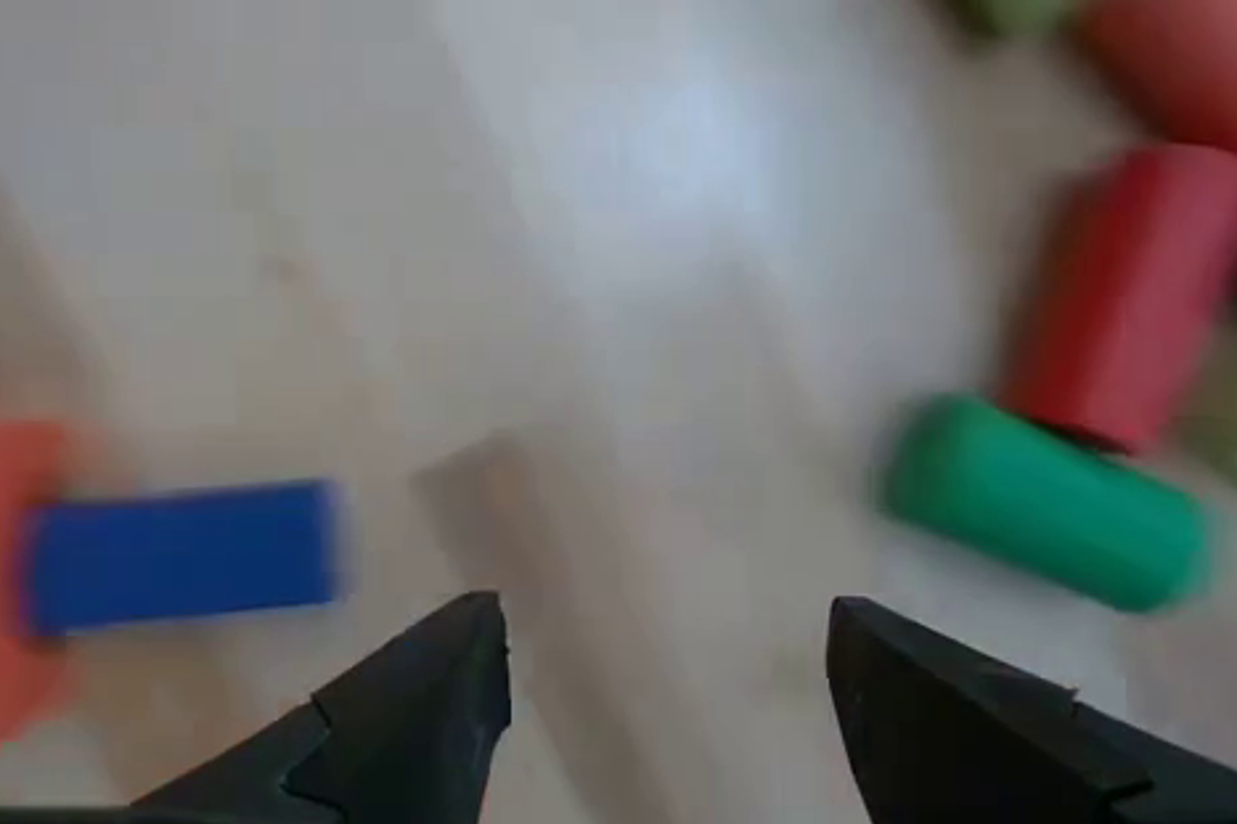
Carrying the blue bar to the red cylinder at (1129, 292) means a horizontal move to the right in the frame.
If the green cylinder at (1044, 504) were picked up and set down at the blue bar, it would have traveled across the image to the left.
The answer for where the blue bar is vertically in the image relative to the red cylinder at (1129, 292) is down.
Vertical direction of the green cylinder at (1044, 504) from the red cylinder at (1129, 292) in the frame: down
